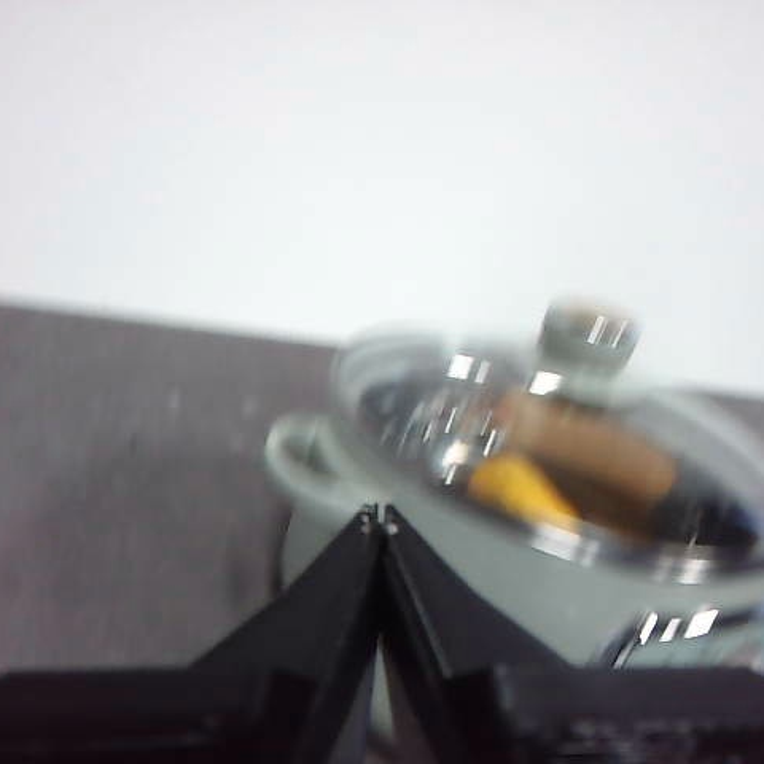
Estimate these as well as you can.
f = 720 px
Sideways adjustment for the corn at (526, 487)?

Right by 8 cm.

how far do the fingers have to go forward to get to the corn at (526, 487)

23 cm.

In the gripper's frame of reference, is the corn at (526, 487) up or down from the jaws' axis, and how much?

Down by 12 cm.

